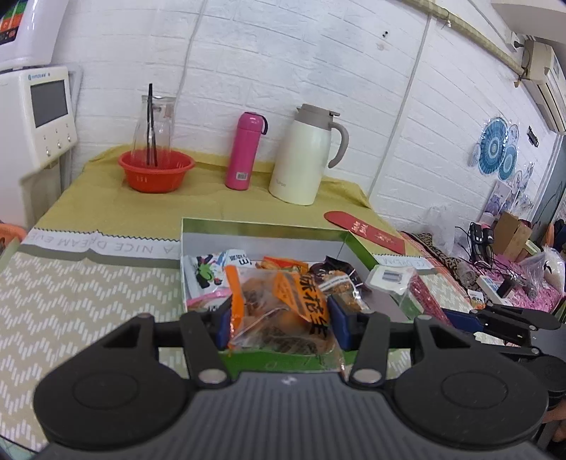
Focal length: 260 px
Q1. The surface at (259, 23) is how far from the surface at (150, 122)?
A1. roughly 376 millimeters

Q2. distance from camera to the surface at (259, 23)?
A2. roughly 510 millimeters

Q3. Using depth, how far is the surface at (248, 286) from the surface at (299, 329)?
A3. roughly 39 millimeters

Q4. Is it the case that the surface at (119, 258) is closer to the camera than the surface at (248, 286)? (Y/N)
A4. N

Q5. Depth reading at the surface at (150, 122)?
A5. roughly 458 millimeters

